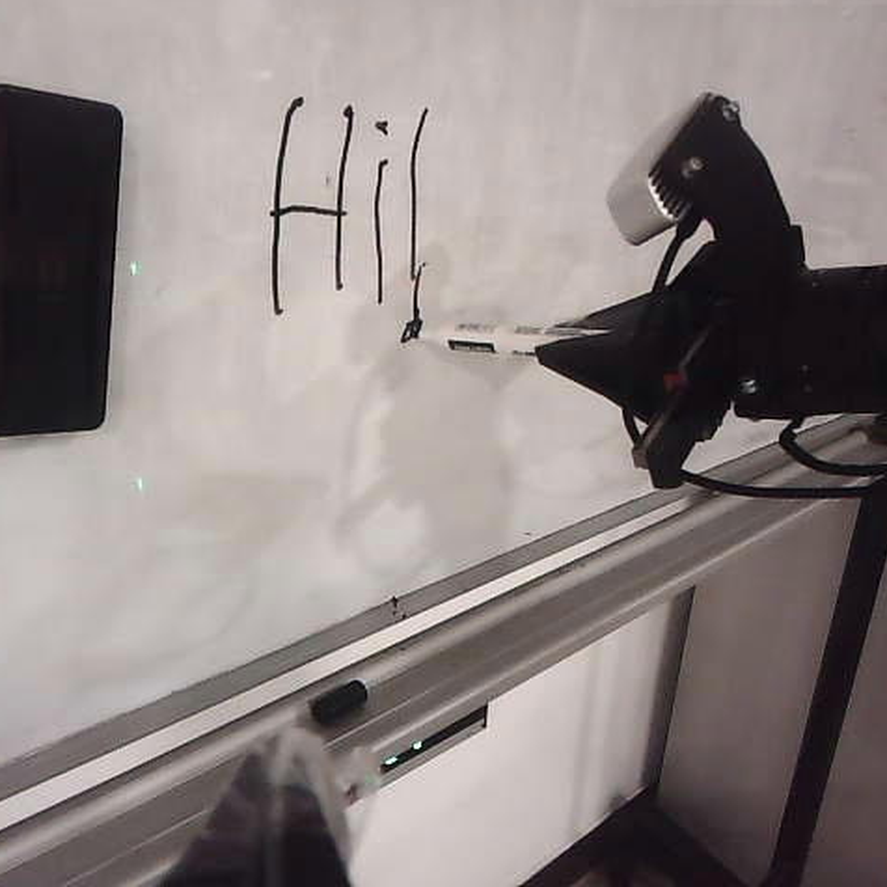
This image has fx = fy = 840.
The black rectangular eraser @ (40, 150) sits 299mm from the camera.
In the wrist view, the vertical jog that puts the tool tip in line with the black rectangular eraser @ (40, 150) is 24mm up.
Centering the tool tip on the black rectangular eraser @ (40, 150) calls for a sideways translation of 102mm left.
